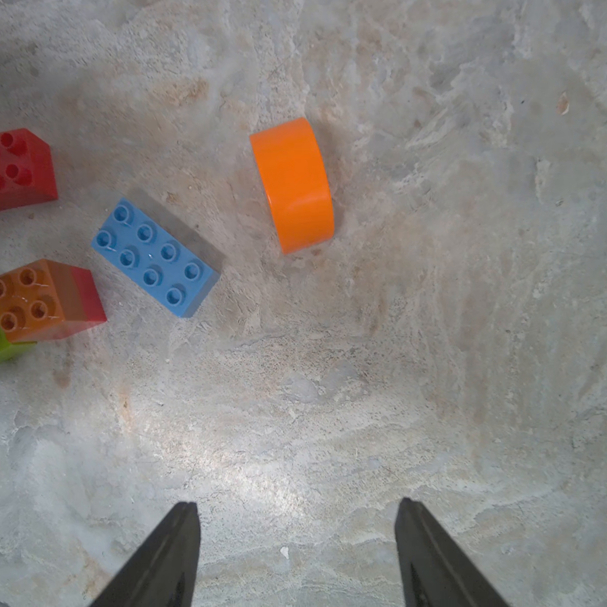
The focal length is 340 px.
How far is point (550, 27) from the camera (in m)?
0.204
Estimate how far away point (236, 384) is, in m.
0.211
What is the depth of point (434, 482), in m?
0.209
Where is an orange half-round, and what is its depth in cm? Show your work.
Pixel: (285, 146)
Endpoints: (266, 193), (326, 176)
Size in pixels = √((326 − 266)² + (193 − 176)²) = 62 px
Physical size ≈ 3.1 cm
Depth = focal length × physical size ÷ size in pixels = 340 × 3.1 ÷ 62 = 17.0 cm
